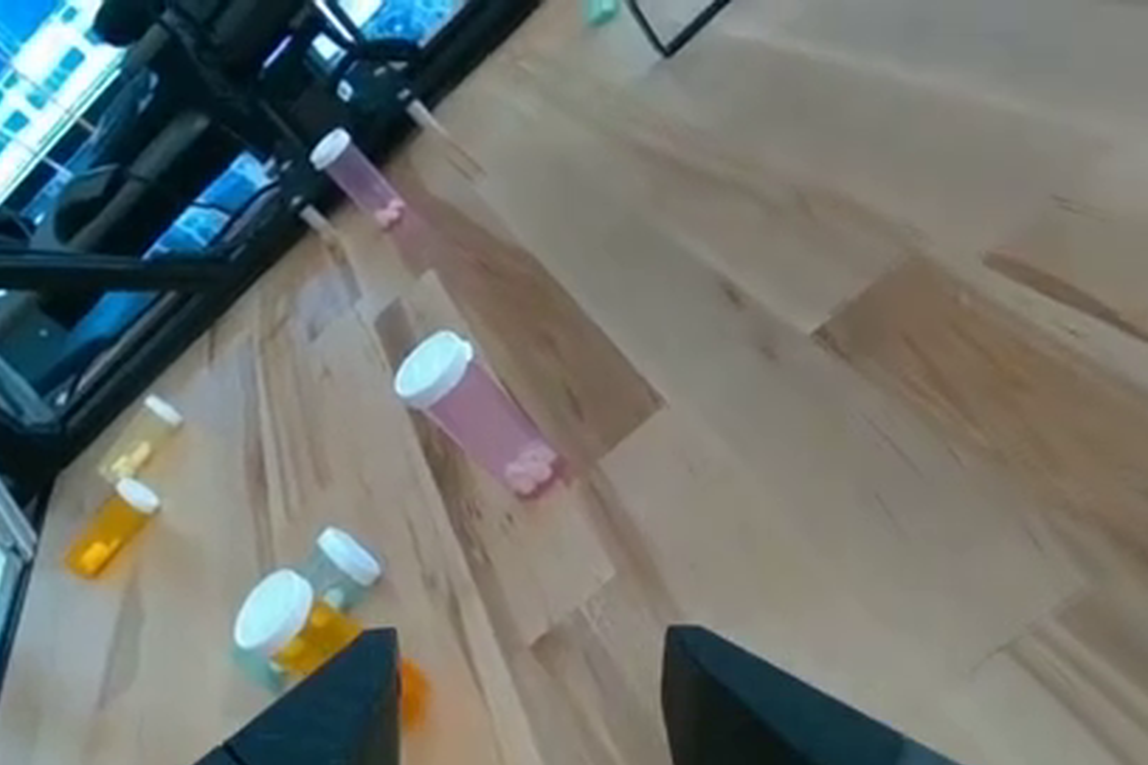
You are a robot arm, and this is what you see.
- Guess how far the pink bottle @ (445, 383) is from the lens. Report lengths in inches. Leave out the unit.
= 11.2
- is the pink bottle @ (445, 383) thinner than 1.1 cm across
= no
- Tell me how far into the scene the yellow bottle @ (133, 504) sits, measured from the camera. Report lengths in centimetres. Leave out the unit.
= 54.6
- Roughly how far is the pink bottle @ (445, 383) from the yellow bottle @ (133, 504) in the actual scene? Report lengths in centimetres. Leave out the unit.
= 32.6
